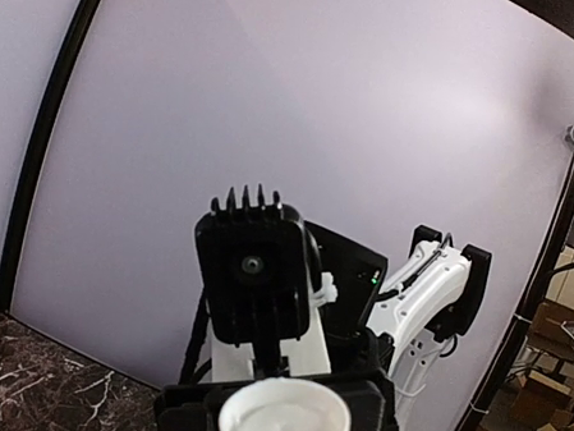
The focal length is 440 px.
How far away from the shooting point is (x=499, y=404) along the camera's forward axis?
3315mm

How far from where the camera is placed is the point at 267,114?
76.4 centimetres

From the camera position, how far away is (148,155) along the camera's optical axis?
0.784 meters

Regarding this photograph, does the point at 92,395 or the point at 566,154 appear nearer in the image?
the point at 92,395

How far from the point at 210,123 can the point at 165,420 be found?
679 millimetres

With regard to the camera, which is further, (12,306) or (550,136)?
(12,306)

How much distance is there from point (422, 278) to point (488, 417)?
3.375m

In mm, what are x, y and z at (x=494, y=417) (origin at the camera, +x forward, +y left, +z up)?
(3022, -1691, -1610)

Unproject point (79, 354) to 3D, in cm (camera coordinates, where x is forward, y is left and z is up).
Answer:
(74.3, 39.5, -26.3)

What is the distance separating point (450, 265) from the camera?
424 millimetres

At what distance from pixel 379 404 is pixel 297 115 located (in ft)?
2.164

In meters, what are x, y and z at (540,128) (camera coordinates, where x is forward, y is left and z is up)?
(0.731, -0.481, 0.170)

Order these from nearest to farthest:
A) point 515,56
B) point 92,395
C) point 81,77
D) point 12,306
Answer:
point 92,395, point 515,56, point 81,77, point 12,306

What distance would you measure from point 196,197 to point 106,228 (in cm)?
19.4

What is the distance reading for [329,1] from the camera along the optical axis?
738mm

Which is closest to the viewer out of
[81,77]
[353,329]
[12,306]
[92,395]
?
[353,329]

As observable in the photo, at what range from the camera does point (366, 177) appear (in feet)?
2.500

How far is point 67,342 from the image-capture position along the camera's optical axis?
82.9cm

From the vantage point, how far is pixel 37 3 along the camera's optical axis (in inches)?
24.91

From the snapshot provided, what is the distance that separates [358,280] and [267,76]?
1.945 ft

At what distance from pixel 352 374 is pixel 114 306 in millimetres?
744

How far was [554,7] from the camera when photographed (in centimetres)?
218.9

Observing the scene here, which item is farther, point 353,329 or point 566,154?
point 566,154
